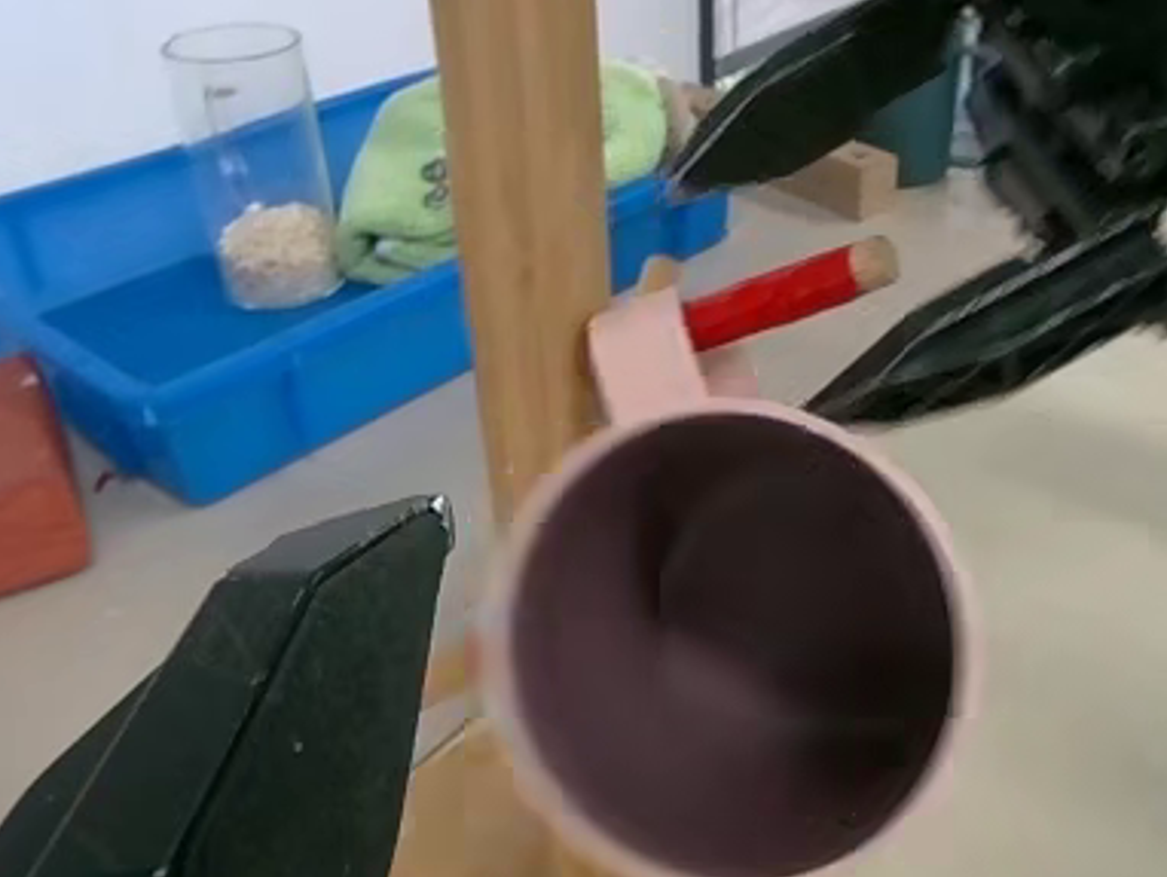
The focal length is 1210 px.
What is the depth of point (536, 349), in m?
0.222
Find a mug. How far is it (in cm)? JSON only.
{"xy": [728, 655], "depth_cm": 23.4}
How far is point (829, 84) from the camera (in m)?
0.265
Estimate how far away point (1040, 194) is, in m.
0.259
